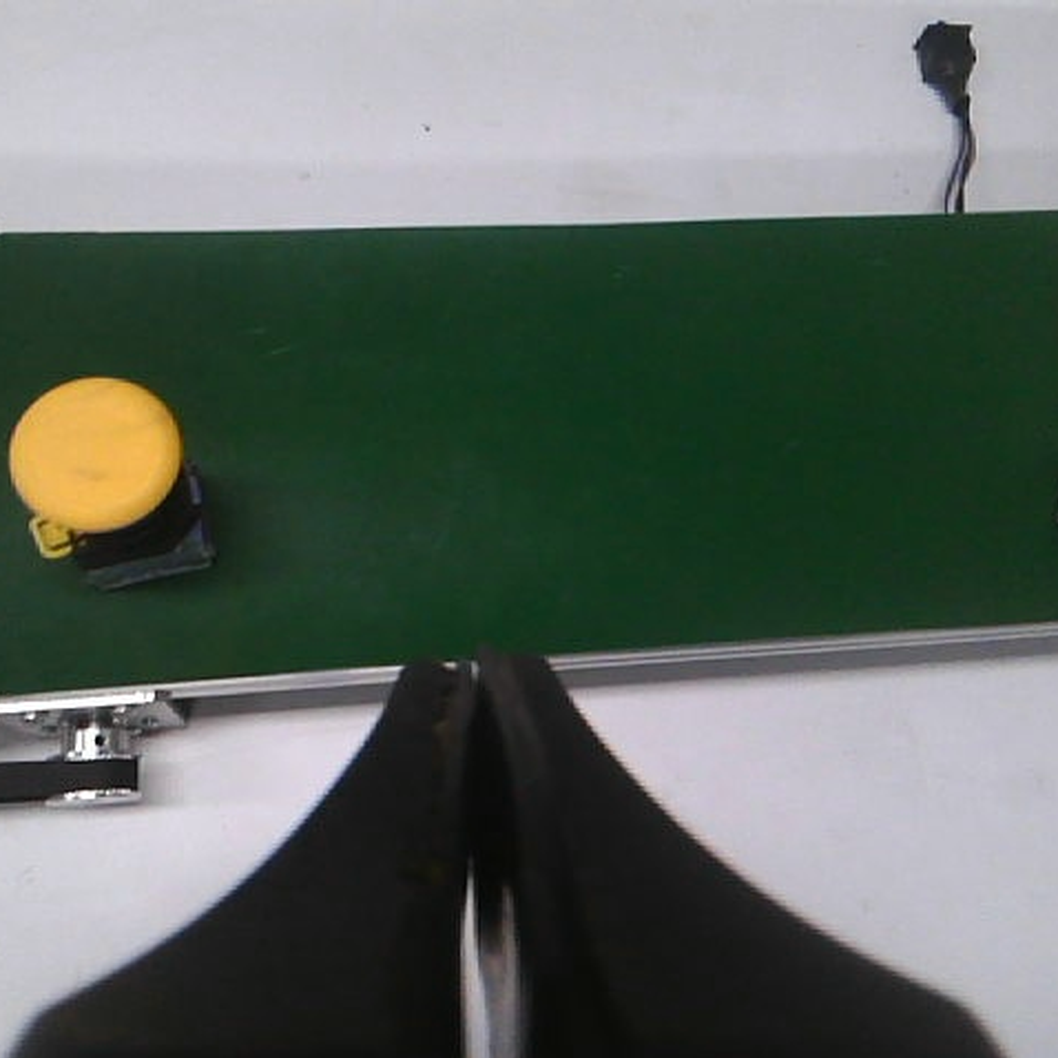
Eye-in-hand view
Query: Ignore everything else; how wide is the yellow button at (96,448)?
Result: 4.1 cm
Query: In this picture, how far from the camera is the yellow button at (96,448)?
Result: 26.7 cm
